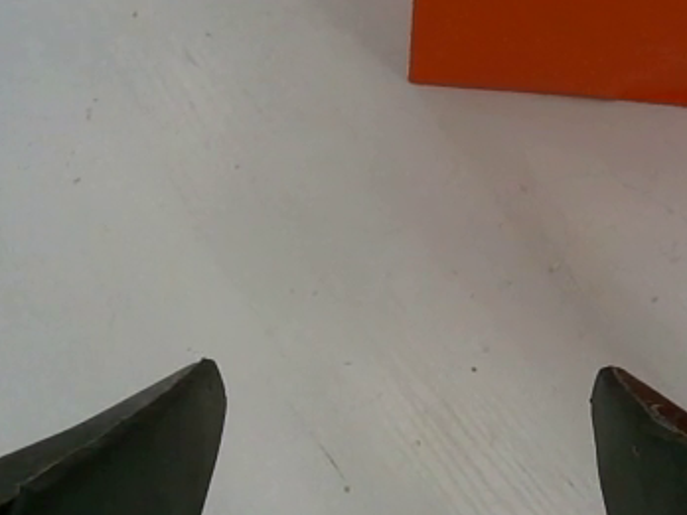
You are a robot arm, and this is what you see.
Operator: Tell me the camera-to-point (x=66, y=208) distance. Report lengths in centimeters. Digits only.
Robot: 36.4
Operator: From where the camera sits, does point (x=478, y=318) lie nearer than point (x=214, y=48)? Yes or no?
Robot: yes
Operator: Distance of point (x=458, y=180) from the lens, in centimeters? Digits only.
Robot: 35.8
